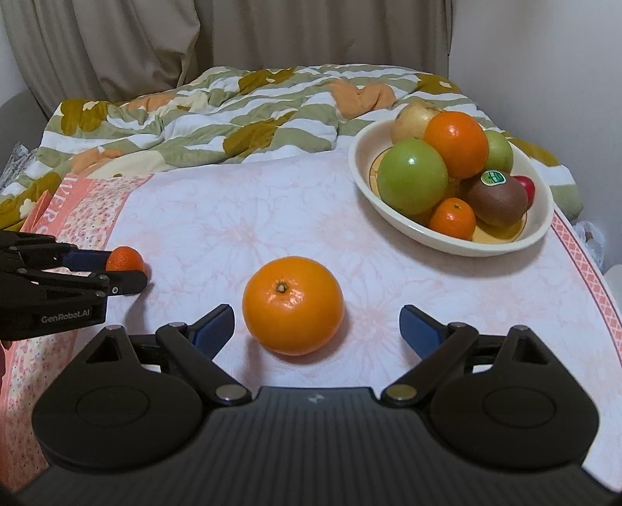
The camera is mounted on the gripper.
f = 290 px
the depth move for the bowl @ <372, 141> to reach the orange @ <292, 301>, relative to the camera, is closer
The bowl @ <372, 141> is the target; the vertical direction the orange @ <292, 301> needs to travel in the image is up.
